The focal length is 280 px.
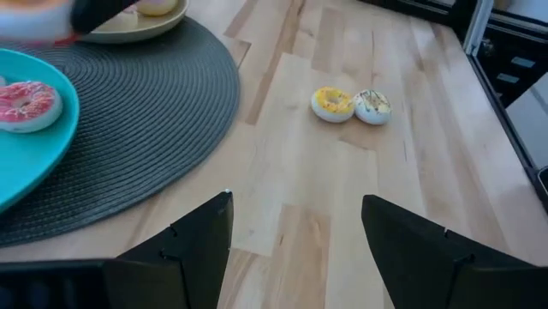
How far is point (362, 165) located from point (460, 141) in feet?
0.495

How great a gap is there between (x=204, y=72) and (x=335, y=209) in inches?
8.38

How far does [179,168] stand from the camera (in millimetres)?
234

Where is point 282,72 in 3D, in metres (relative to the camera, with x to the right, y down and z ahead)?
(0.008, -0.108, 0.356)

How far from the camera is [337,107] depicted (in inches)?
11.84

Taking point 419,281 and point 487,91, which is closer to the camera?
point 419,281

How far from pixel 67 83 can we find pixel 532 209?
465 mm

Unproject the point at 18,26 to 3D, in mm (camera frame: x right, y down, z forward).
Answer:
(-139, -70, 148)

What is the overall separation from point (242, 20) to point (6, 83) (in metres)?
0.296

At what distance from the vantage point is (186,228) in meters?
0.072

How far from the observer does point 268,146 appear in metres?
0.272

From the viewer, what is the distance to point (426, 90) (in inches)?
15.62

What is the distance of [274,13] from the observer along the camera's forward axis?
45.7 centimetres

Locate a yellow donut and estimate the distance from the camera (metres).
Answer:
(333,104), 0.302 metres

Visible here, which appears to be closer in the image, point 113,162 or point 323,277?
point 323,277

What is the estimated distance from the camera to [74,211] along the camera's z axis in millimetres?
196

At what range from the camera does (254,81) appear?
1.091ft

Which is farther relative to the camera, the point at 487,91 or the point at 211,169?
the point at 487,91
